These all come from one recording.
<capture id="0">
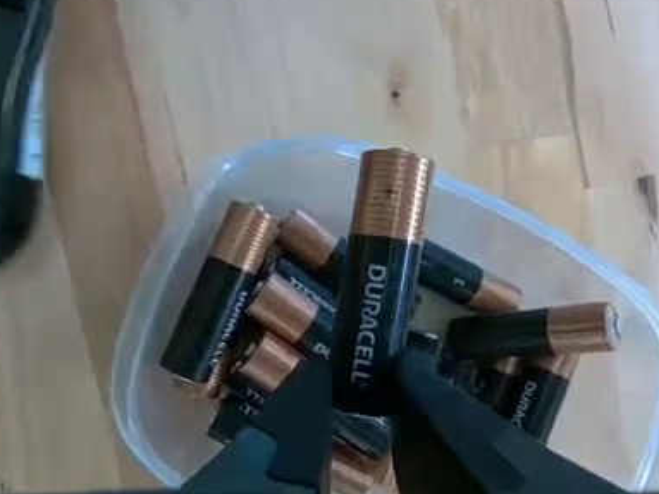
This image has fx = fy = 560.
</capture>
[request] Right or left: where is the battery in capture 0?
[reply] Left
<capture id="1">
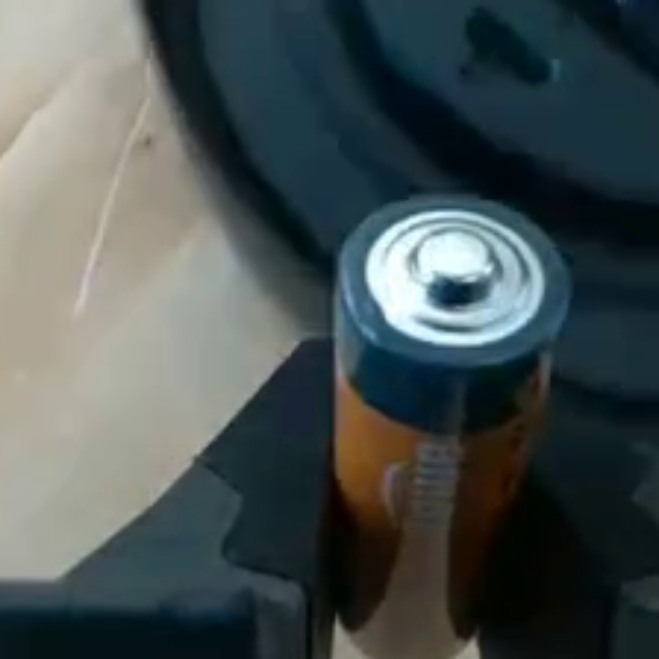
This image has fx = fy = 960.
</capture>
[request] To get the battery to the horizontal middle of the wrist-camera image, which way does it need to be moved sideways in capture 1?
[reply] Left
